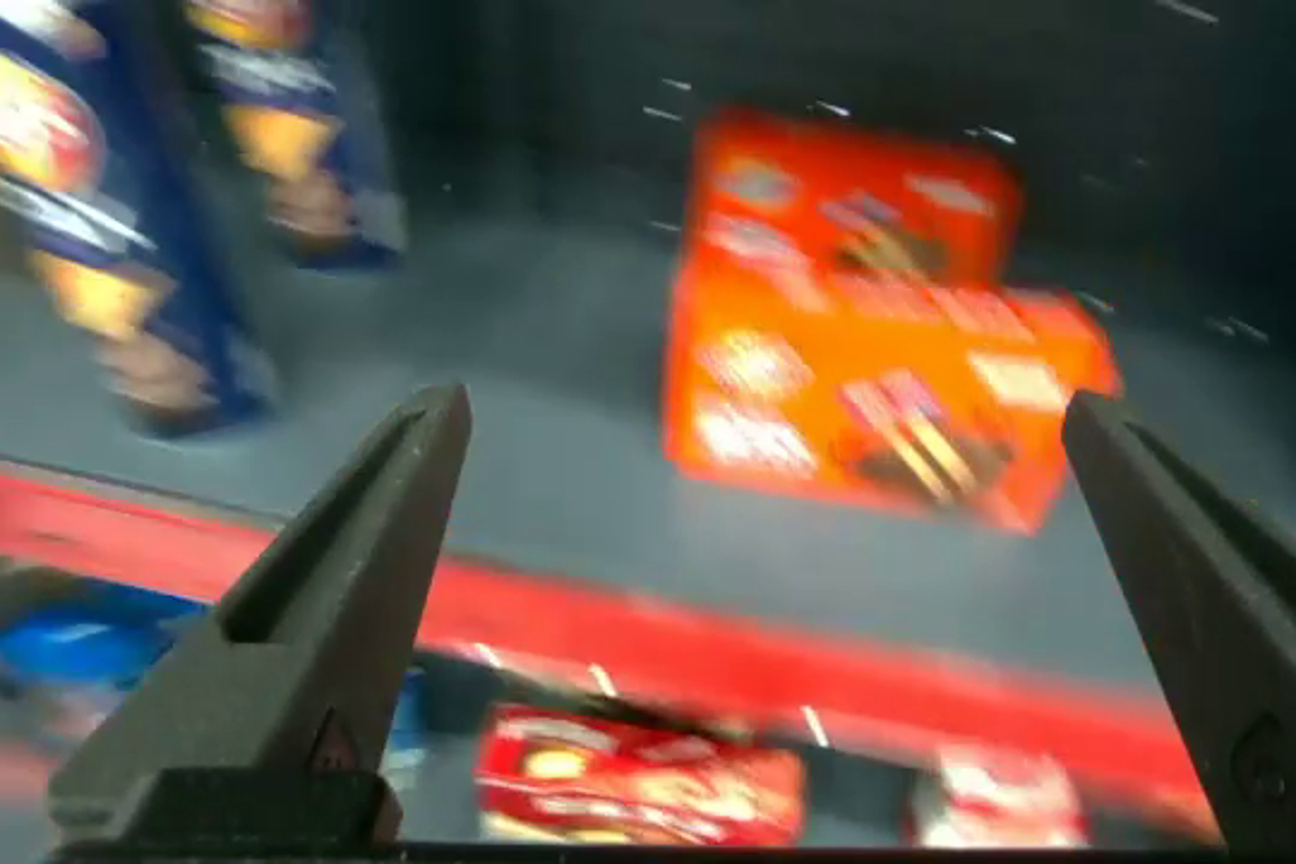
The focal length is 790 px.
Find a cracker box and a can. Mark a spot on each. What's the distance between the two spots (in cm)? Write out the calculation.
Cracker box: at (589, 781), depth: about 55.7 cm
Can: at (61, 82), depth: about 26.7 cm
Gap across the image: about 39.0 cm
Depth gap = 55.7 - 26.7 = 29.0 cm
Straight-line distance = sqrt(gap across the image^2 + depth gap^2) = sqrt(39.0^2 + 29.0^2) = 48.6 cm
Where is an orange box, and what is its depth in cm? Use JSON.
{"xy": [877, 375], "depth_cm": 32.8}
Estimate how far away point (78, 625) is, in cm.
60.0
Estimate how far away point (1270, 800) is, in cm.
7.7
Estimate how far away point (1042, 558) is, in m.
0.360
